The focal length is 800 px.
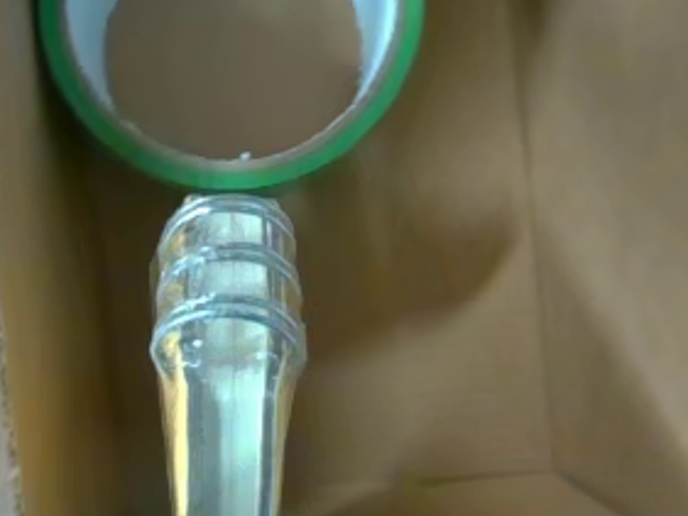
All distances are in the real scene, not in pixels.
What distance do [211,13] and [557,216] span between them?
0.380 feet

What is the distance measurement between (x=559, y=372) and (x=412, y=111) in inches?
3.43

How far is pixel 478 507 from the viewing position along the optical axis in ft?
0.726

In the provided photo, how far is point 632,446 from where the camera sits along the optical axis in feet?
0.655

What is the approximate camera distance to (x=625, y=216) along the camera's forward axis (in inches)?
7.64

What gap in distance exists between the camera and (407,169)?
242 millimetres

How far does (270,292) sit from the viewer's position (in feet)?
0.289

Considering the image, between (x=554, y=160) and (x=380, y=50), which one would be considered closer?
(x=380, y=50)

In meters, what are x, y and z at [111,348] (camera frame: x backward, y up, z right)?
(-0.223, -0.026, -0.068)

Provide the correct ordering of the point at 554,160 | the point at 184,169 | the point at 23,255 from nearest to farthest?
the point at 23,255
the point at 184,169
the point at 554,160

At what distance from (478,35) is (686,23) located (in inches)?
3.58

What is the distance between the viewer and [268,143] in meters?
0.237

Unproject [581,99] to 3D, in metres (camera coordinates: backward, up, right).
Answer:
(-0.208, 0.040, 0.058)

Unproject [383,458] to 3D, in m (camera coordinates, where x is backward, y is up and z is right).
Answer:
(-0.241, -0.060, 0.011)

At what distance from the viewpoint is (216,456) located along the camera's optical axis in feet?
0.275

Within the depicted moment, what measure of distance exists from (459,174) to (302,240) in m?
0.051

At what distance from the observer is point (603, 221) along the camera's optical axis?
0.205 meters

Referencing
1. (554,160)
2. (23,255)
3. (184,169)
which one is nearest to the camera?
(23,255)

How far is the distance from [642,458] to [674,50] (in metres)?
0.093

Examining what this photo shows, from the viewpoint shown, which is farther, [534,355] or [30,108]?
[534,355]

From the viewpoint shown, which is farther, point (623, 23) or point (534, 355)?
point (534, 355)

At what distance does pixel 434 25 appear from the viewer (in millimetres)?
244

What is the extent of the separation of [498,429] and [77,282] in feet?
0.433
